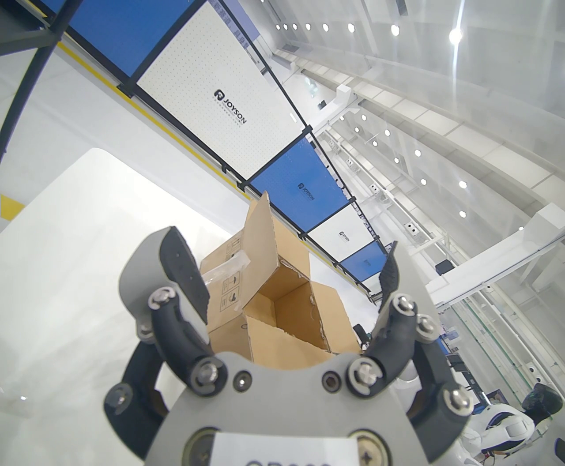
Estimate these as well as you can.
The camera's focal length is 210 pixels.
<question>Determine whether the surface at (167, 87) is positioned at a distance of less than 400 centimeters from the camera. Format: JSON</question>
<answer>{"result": true}</answer>
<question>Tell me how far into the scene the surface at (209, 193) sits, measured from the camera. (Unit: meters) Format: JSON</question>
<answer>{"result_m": 1.976}</answer>
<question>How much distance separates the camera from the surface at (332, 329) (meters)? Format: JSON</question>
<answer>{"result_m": 0.592}</answer>
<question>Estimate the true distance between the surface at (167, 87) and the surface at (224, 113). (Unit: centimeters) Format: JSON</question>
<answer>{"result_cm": 53.8}</answer>
